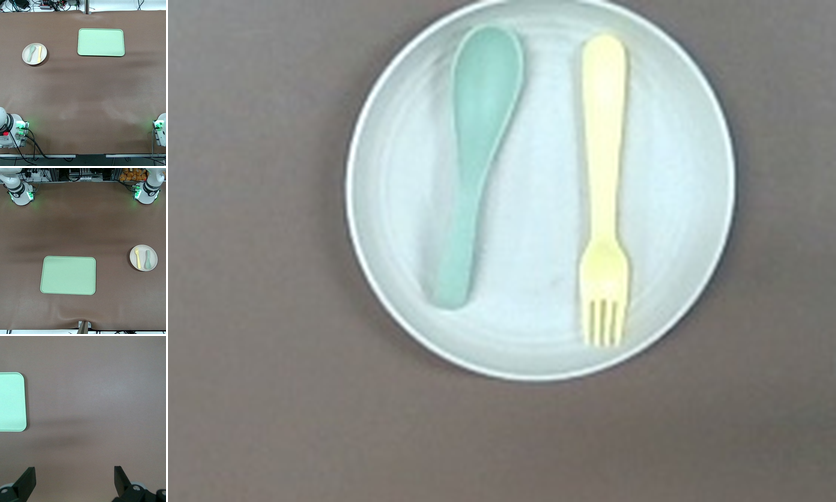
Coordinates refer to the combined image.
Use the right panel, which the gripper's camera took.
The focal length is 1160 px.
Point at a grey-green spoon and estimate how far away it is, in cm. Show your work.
Pixel: (471, 165)
Endpoints: (454, 305), (495, 24)
Apparent span = √((495 − 454)² + (305 − 24)²) = 284 px
Actual span ≈ 14.7 cm
Distance from the camera = focal length × actual span ÷ apparent span = 1160 × 14.7 ÷ 284 = 60.0 cm
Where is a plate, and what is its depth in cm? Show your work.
Pixel: (532, 285)
Endpoints: (345, 187), (735, 187)
Apparent span = 735 − 345 = 390 px
Actual span ≈ 20.4 cm
Distance from the camera = focal length × actual span ÷ apparent span = 1160 × 20.4 ÷ 390 = 60.7 cm
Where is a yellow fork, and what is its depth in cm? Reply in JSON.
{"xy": [602, 187], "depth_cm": 60.7}
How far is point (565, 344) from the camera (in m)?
0.629
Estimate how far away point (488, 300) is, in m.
0.628
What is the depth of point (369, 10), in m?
0.604
